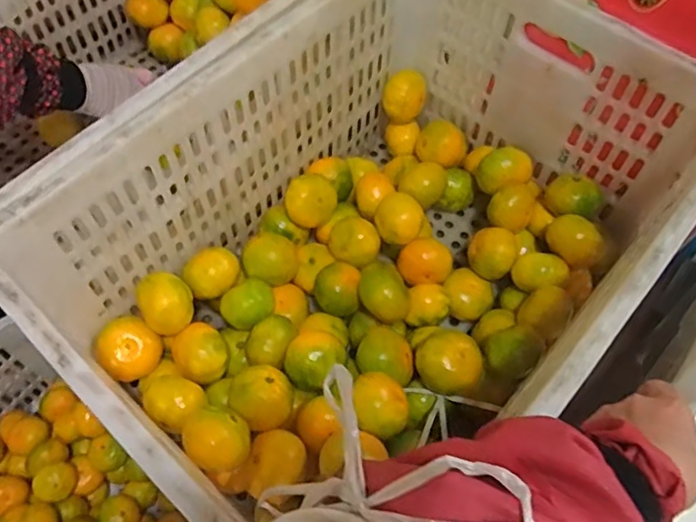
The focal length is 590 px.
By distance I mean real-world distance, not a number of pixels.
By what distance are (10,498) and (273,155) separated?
781 mm

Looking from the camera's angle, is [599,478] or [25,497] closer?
[599,478]

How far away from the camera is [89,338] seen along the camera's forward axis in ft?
2.049

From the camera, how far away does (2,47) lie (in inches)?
24.88

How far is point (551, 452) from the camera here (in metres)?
0.318

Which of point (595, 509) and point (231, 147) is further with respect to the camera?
point (231, 147)

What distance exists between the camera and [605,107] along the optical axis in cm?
67.9

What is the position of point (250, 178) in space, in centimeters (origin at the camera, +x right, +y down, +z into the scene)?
(-11.6, -9.8, 69.4)

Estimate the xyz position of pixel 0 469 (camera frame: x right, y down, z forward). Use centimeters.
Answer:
(-62.0, 37.1, 103.4)

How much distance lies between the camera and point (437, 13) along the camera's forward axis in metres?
0.766

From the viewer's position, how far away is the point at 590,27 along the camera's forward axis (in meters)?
0.636

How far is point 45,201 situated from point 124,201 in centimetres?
7.9

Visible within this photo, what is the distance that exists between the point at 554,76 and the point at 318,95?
280 mm

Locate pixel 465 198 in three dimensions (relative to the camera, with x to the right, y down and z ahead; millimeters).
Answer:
(164, -87, 824)

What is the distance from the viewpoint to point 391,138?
33.89 inches

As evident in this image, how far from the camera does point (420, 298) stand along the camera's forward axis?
69.4 centimetres

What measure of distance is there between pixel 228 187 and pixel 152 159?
0.434 ft

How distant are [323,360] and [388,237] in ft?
0.596

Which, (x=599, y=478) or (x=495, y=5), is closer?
(x=599, y=478)

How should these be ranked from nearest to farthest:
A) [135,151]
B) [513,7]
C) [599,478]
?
[599,478]
[135,151]
[513,7]

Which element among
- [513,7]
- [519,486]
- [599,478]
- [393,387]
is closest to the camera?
[519,486]

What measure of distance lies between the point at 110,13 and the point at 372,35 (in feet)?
1.574

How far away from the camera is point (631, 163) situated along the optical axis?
2.304 ft
